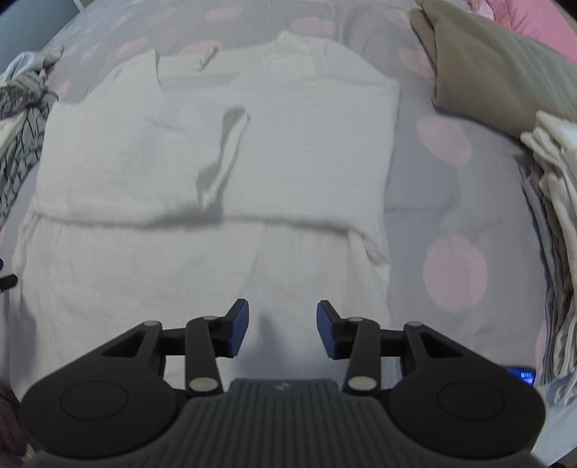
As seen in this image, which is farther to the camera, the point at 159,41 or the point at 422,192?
the point at 159,41

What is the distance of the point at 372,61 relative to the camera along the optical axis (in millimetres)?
281

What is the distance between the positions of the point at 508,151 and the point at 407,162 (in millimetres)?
160

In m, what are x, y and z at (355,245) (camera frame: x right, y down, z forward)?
(0.057, 0.002, 0.215)

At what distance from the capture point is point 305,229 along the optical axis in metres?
0.222

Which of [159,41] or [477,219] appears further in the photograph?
[159,41]

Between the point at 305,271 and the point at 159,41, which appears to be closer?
the point at 305,271

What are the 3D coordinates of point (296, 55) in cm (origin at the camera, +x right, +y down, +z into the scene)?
(1.5, -24.1, 28.7)

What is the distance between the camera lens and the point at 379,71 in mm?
275

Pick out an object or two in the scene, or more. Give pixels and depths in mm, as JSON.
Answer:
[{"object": "bed", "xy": [433, 202], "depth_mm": 222}]

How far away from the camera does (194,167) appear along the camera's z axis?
0.245 metres

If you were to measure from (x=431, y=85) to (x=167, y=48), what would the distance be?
0.400 metres

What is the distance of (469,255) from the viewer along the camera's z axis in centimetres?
20.6

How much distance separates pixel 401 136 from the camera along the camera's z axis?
0.799 ft

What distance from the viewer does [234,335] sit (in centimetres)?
9.8

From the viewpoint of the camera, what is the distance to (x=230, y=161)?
0.803 ft

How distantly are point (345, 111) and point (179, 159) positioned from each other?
176 mm

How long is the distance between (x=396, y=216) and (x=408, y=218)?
11mm
